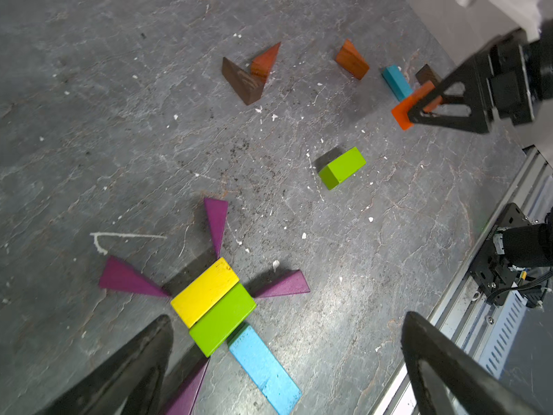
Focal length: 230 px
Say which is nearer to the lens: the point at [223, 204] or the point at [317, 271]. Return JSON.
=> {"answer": "point at [223, 204]"}
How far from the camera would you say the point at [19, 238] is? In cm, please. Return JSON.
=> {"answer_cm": 22.8}
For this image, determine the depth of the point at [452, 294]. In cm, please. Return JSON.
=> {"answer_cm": 34.7}
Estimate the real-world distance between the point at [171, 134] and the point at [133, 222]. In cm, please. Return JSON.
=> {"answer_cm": 10.7}
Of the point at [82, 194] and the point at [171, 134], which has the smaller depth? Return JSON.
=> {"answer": "point at [82, 194]"}
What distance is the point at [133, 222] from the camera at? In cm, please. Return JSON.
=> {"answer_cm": 25.6}
